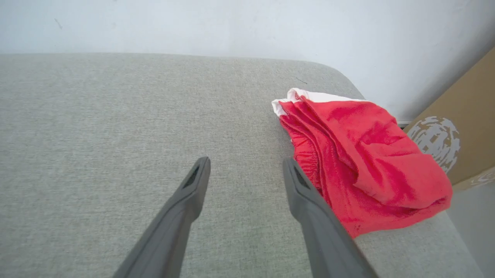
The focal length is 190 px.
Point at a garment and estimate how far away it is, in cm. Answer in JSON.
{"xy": [380, 182], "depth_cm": 16.1}
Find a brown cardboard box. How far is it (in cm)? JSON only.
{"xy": [451, 131], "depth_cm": 54.5}
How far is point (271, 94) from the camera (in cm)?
27.0
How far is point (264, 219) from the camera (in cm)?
16.1
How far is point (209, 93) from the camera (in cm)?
25.0
